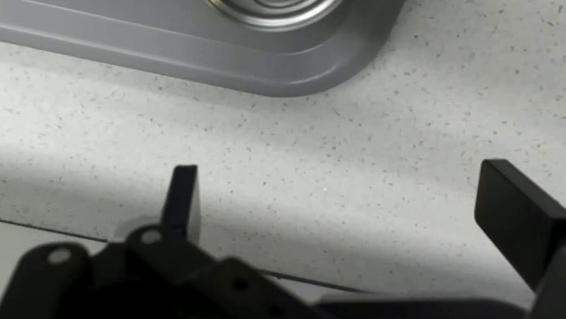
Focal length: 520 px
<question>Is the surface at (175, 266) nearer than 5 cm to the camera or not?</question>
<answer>No</answer>
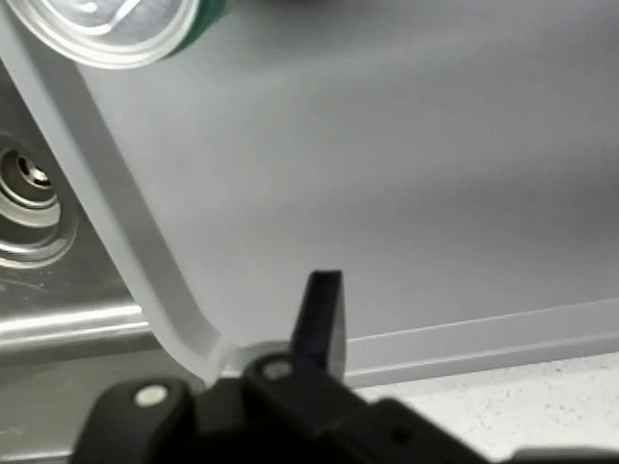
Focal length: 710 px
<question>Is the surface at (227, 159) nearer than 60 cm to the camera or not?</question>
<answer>Yes</answer>
